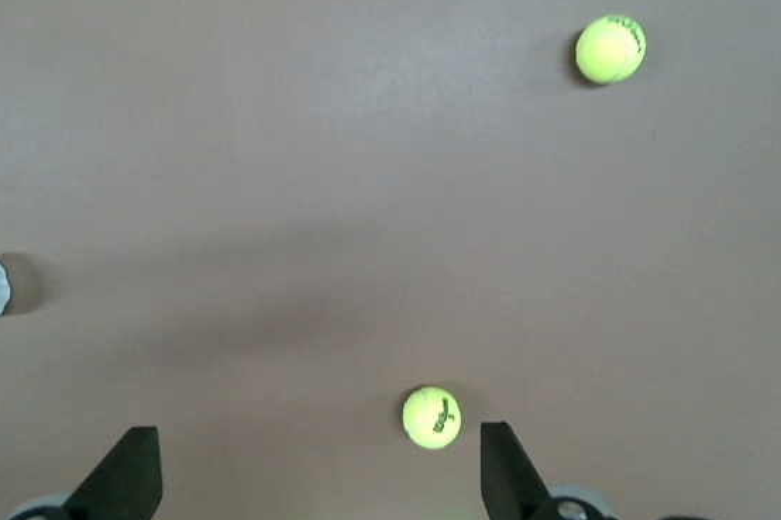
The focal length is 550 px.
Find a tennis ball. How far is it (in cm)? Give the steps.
Position in the image: (612, 41)
Endpoints: (599, 18), (620, 80)
Size in pixels = sqrt((620 - 599)^2 + (80 - 18)^2) = 65 px
Physical size ≈ 6.7 cm
Distance = focal length * physical size / size in pixels = 550 * 6.7 / 65 = 56.7 cm
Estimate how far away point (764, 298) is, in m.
0.65
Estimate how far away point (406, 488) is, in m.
0.70
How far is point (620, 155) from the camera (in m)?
0.62
